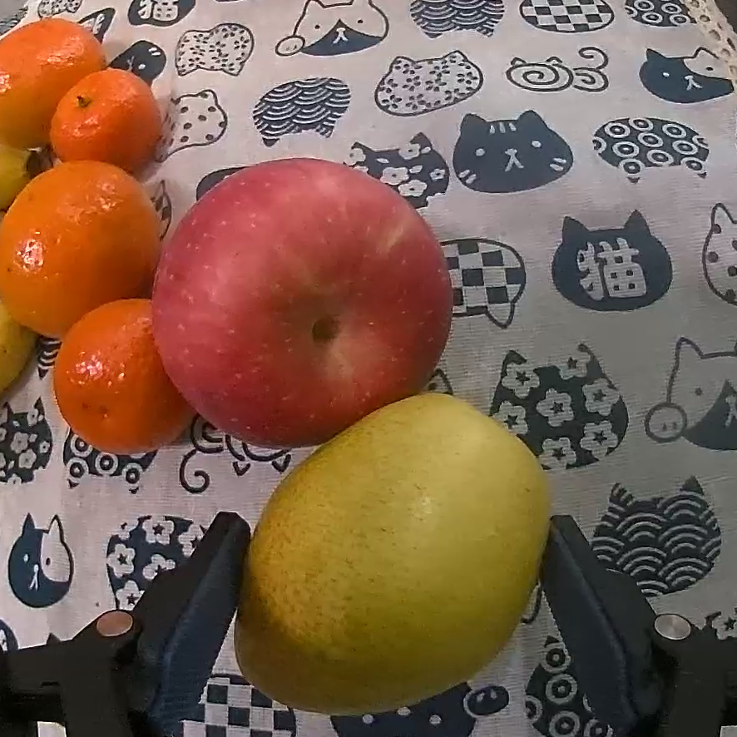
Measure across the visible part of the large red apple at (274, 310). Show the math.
Physical size ≈ 6.7 cm
Edge pixels: (165, 369), (429, 227)
Size in pixels = √((429 − 165)² + (369 − 227)²) = 300 px
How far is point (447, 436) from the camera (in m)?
0.101
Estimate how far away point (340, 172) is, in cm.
10.6
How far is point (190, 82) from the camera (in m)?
0.187
